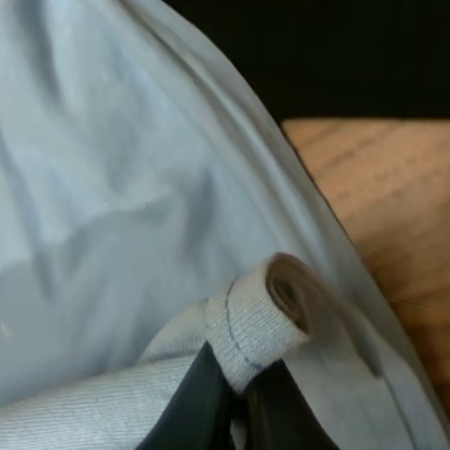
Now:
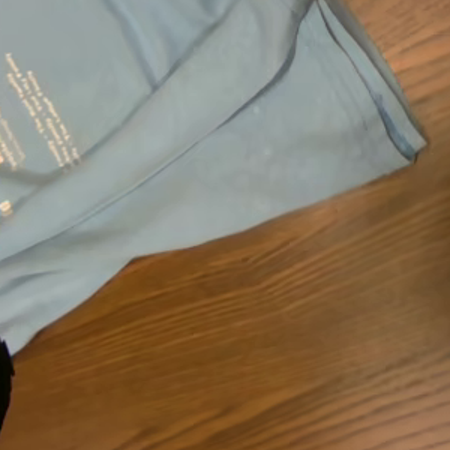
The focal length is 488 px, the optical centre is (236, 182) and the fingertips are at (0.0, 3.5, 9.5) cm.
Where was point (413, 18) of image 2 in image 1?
[437, 247]
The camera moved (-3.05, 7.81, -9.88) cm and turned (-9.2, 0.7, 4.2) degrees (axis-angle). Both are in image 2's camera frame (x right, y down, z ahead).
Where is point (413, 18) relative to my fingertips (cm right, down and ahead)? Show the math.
In image 1: (437, 247)
Lens distortion: small
Without the rotation = (437, 247) rotated by (9.2, -0.7, -4.2) degrees = (430, 154)
Parallax in y = 154 - 18 = 136 px
Pixels from centre = 154 - 182 = -28 px
Depth = (focal length × move down - pixels from centre × move ahead) / parallax = (488 × 7.81 - (-28) × (-9.88)) / 136 = (3811.28 - 276.64) / 136 = 3534.64 / 136 = 26.0 cm
Right of the camera = (x - centre x) × depth / focal length = (413 - 236) × 26.0 / 488 = 9.4 cm
Down from the camera = (y - centre y) × depth / focal length = (18 - 182) × 26.0 / 488 = -8.7 cm
Offset = (right, down, depth) - fingertips = (9.4, -8.7, 26.0) - (0.0, 3.5, 9.5) = (9.4, -12.2, 16.5) cm
Between the fingers? no
